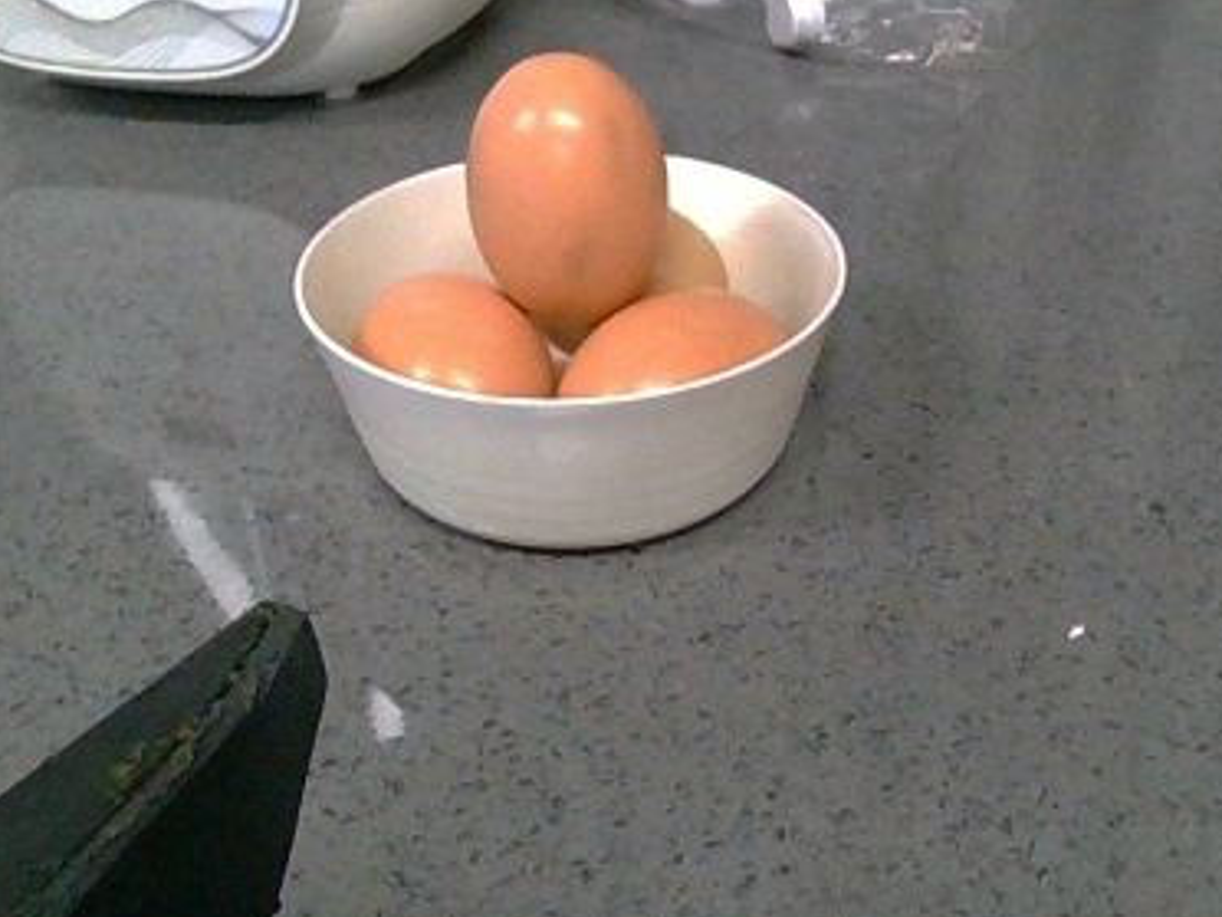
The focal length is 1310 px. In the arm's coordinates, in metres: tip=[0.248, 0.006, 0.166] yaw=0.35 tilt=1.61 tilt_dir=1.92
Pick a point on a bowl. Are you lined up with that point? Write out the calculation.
Bowl: pixel (573, 468)
Spot straight below the gripper: below the image
Error right in the image ≈ -0.038 m
Error up in the image ≈ 0.132 m
Image right, in the arm's axes = (cos(yaw), sin(yaw)) = (cos(0.35), sin(0.35)) = (0.939, 0.343)
Image up, in the arm's axes = (-sin(yaw), cos(yaw)) = (-0.343, 0.939)
Move = error right * image right + error up * image up = -0.038 * (0.939, 0.343) + 0.132 * (-0.343, 0.939) = (-0.081, 0.111) m
Target = tip + move = (0.248, 0.006) + (-0.081, 0.111) = (0.167, 0.117) m
Length of the move = sqrt((-0.081)^2 + 0.111^2) = 0.137 m
Lined up (within 0.02 m)? 0.137 >= 0.02, so no
